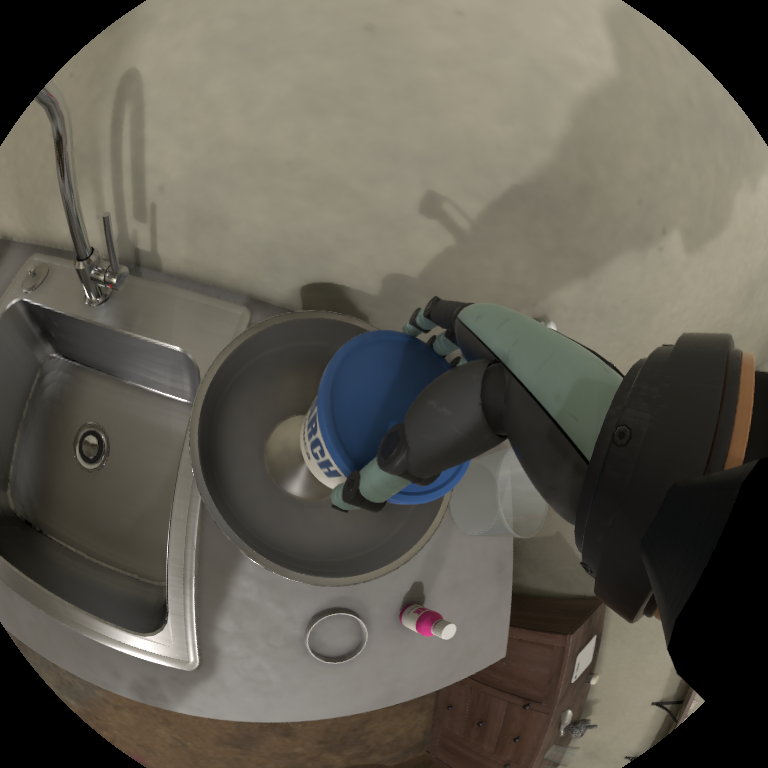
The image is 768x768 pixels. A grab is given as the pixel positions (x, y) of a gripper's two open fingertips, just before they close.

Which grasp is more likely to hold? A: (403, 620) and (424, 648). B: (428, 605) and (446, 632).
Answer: B

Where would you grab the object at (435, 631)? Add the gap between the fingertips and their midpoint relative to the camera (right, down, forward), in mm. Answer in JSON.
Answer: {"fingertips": [[412, 639], [452, 614]], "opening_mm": 68, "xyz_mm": [64, 311, 246]}

